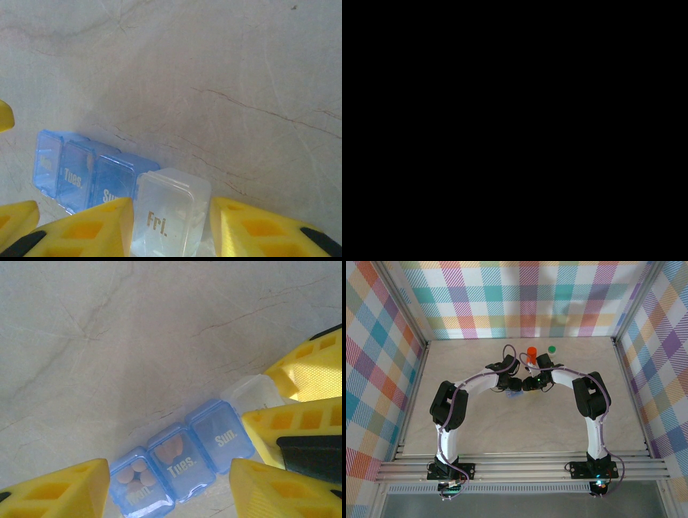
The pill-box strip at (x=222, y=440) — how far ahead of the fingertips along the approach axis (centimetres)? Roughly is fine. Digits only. 3
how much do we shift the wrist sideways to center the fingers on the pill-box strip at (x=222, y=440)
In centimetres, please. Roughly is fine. 3 right
